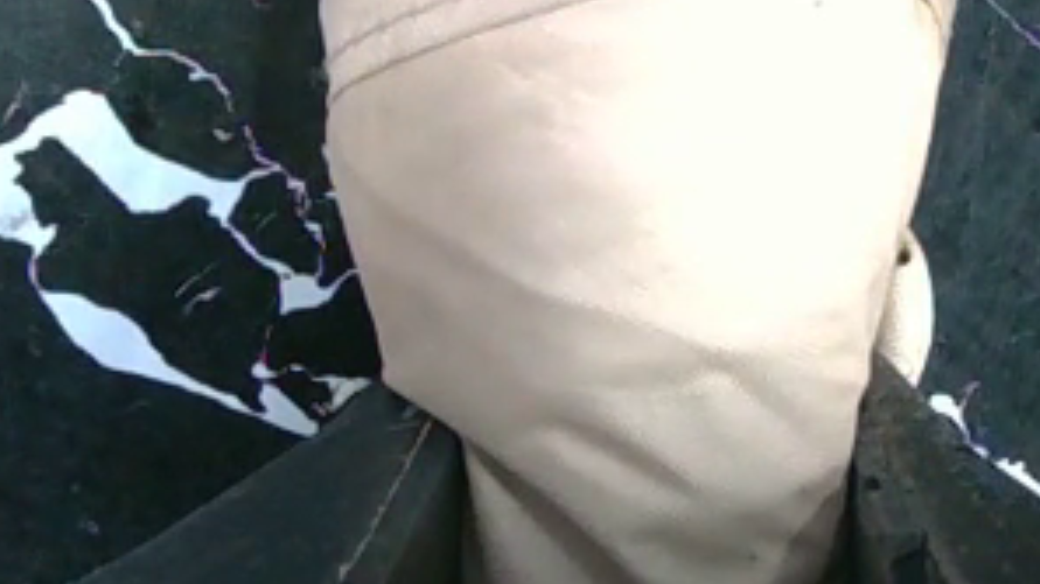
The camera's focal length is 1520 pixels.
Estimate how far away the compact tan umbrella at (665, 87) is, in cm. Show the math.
True size: about 4.2 cm
Endpoints: (330, 122), (940, 60)
Size in pixels = sqrt((940 - 330)^2 + (122 - 60)^2) = 613 px
Depth = focal length * true size / size in pixels = 1520 * 4.2 / 613 = 10.4 cm
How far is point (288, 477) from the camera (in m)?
0.100
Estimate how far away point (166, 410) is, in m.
0.139
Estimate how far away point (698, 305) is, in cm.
10.1
